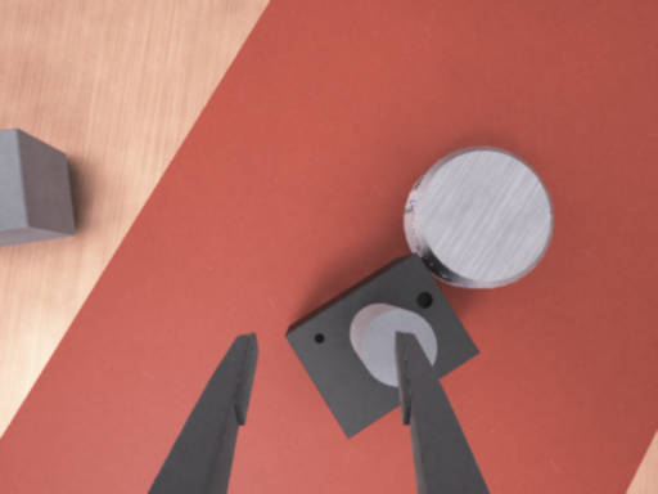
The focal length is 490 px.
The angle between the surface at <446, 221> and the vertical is 90 deg.
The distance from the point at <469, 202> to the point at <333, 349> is 4.6 inches.
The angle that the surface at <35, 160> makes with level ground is 90 deg.
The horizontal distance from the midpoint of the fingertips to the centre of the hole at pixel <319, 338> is 0.4 inches.
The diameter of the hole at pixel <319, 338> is 0.2 inches.
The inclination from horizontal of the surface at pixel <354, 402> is 0 deg.
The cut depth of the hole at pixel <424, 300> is 0.5 inches.
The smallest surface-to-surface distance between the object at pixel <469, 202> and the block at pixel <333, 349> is 0.4 inches.
